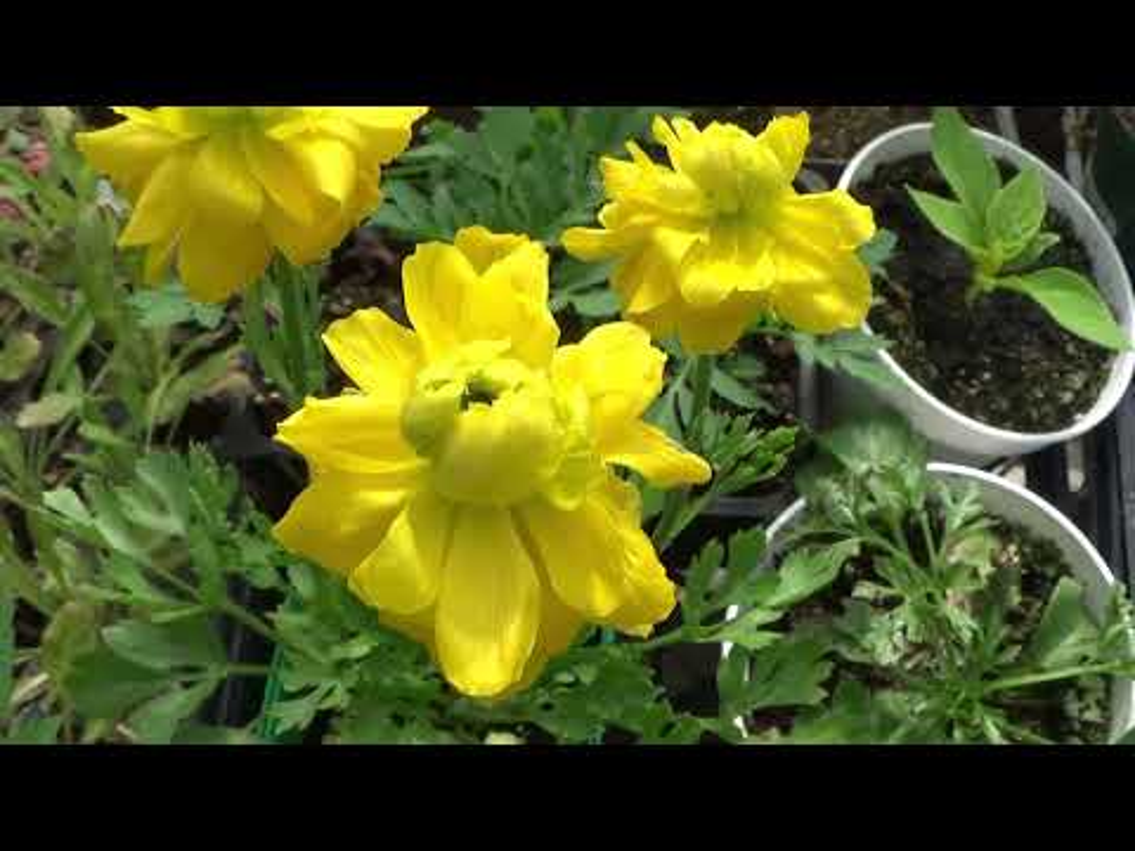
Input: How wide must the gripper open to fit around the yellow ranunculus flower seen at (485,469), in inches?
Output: ~3.1 inches
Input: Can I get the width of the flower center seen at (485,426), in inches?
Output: ~1.1 inches
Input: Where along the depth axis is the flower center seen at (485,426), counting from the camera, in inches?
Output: ~13.9 inches
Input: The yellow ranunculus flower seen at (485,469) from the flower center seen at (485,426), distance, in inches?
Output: ~0.4 inches
